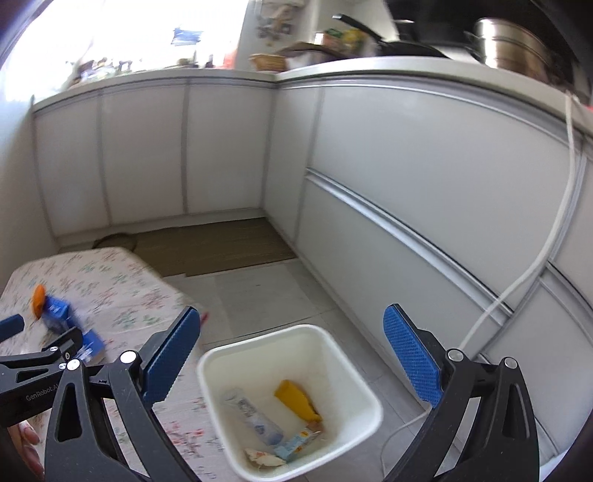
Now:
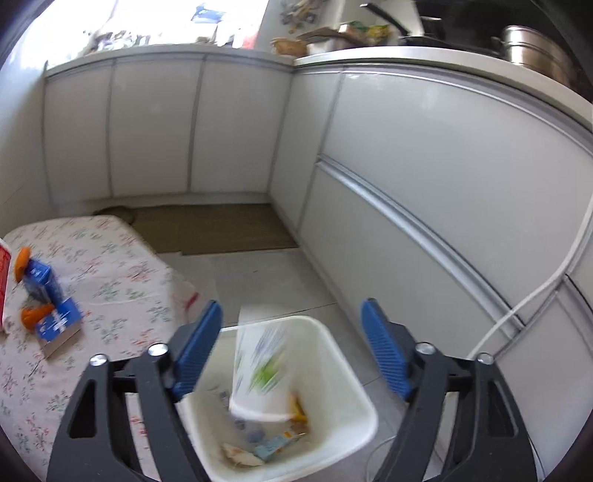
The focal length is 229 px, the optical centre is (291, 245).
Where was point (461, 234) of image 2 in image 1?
[445, 234]
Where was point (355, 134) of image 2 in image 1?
[339, 147]
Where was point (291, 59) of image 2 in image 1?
[272, 74]
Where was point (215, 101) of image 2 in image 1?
[202, 123]
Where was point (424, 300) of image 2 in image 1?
[417, 298]
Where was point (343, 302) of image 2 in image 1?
[344, 306]
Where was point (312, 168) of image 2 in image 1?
[303, 181]
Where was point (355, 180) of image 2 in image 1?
[344, 190]
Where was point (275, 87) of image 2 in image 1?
[259, 104]
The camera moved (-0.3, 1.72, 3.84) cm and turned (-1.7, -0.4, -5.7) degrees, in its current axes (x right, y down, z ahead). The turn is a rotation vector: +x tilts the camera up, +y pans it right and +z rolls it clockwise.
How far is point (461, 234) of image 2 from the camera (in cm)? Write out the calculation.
Same point in image 1: (445, 234)
Lens distortion: too large to triangulate
Estimated depth: about 31.9 cm
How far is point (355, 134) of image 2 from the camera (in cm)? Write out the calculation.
Same point in image 1: (339, 147)
Lens distortion: too large to triangulate
Estimated depth: about 54.6 cm
